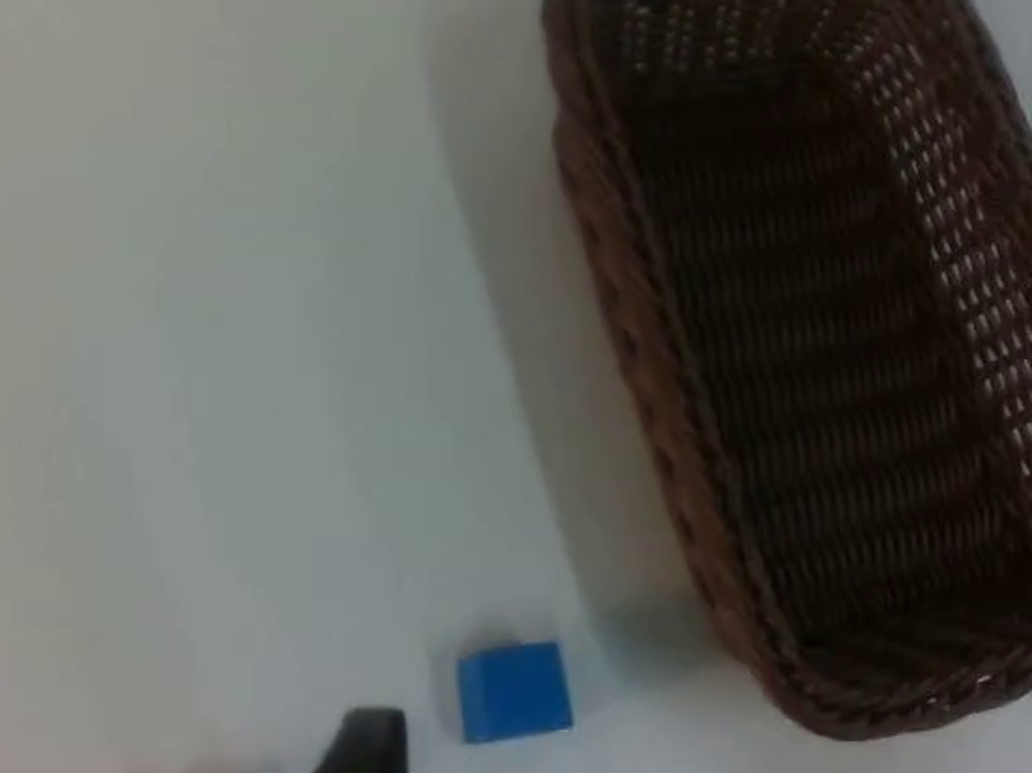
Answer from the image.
If I put my fingers on the left side of the small blue block located at (x=514, y=691), from the camera's view, are they between the small blue block located at (x=514, y=691) and the basket weave? no
After swapping the basket weave with the small blue block located at (x=514, y=691), is the basket weave on the right or left side of the small blue block located at (x=514, y=691), as seen by the camera? left
